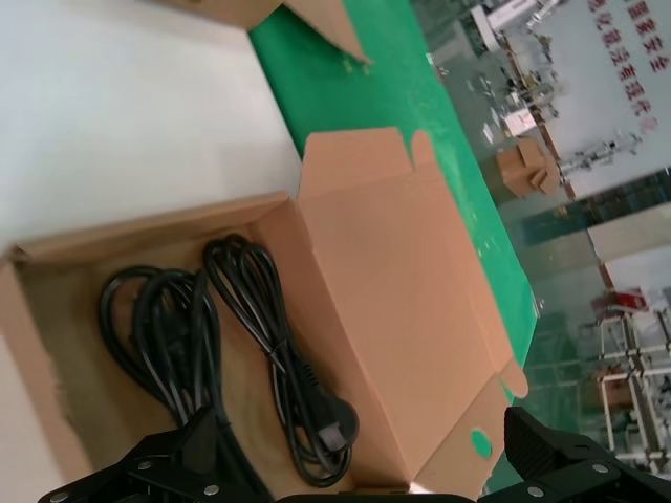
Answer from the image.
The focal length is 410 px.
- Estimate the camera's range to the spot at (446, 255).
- About 43.9 centimeters.
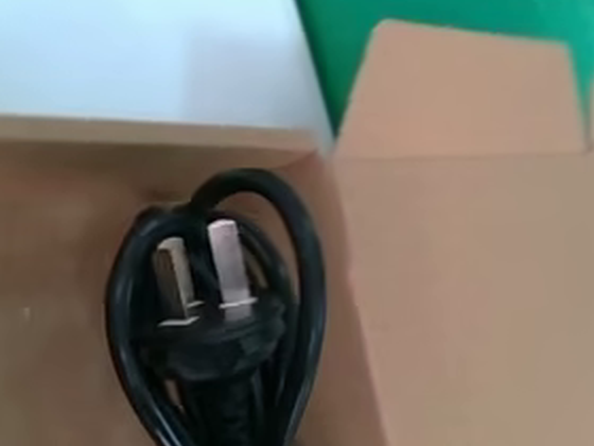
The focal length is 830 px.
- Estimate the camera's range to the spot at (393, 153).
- About 30.3 centimeters.
